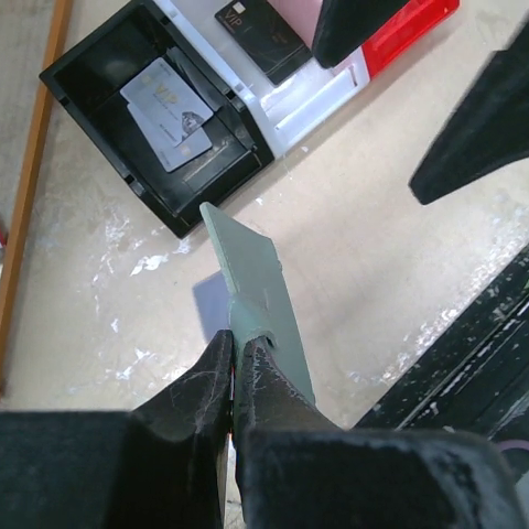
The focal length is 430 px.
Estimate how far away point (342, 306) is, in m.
0.431
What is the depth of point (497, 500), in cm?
3.0
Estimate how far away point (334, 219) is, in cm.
43.7
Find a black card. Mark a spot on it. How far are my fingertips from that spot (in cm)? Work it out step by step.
Where the fingertips would meet: pixel (242, 340), depth ≈ 14.8 cm
Black card: pixel (269, 41), depth ≈ 44.3 cm
Ahead = object depth − fingertip depth = 44.3 − 14.8 = 29.5 cm
Right of the fingertips ≈ 1.1 cm
Down from the fingertips ≈ -26.1 cm
Distance = √(ahead² + right² + down²) = √(29.5² + 1.1² + (-26.1)²) = 39.4 cm
